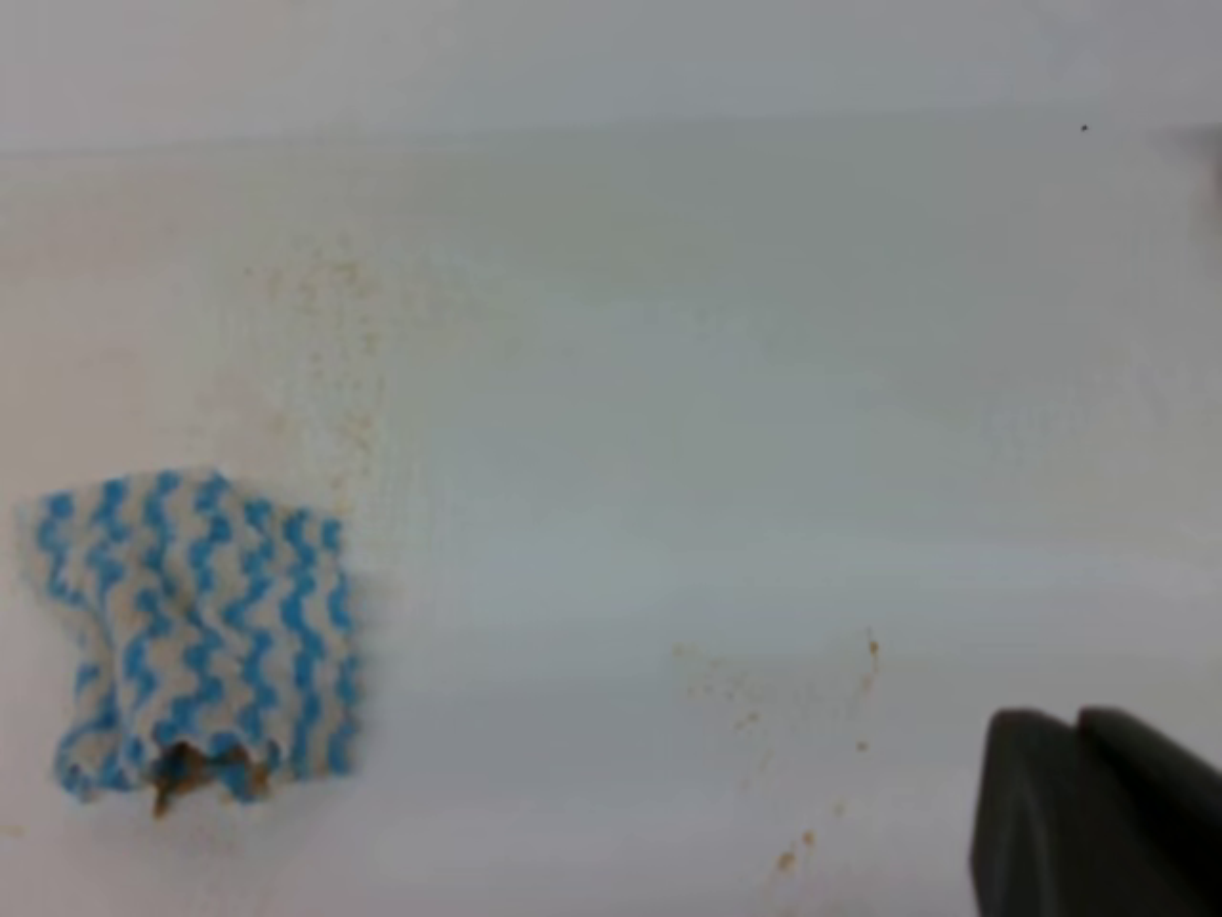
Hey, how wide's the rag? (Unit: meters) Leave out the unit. 0.071
